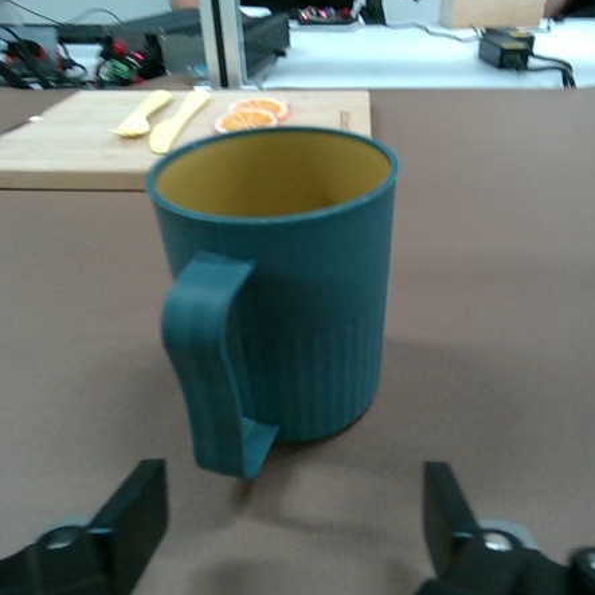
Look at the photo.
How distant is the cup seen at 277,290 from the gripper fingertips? approximately 67 mm
